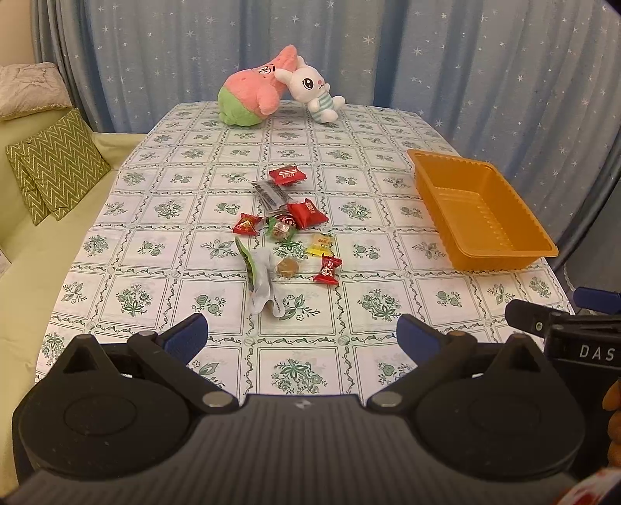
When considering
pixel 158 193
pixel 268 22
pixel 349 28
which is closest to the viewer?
pixel 158 193

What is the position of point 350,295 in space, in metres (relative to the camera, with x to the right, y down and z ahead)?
(0.058, 0.060, 0.347)

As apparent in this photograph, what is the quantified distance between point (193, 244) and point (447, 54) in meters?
0.963

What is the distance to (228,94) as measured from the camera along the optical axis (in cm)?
59.6

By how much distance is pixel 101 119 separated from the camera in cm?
108.7

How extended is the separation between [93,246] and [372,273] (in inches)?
16.34

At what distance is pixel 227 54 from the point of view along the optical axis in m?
0.859

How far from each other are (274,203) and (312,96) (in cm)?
37.2

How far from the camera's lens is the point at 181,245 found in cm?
38.3

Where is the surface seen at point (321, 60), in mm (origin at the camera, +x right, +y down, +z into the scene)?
(63, -634, 844)

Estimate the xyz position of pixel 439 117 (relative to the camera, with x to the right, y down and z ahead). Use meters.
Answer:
(0.510, -0.477, 0.921)

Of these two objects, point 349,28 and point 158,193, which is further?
point 349,28

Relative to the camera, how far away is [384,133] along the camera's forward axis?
69.0 centimetres

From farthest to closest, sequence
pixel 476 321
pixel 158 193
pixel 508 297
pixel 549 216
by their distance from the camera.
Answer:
1. pixel 549 216
2. pixel 158 193
3. pixel 508 297
4. pixel 476 321

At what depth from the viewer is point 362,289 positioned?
13.90 inches

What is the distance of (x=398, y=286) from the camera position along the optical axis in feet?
1.177

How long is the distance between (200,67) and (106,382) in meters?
1.134

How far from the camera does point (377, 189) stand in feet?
1.668

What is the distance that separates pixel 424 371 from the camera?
0.072 meters

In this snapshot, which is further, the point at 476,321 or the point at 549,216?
the point at 549,216

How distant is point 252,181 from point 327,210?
0.147 meters

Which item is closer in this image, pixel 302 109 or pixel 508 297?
pixel 508 297

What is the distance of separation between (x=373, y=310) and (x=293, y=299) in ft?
0.317
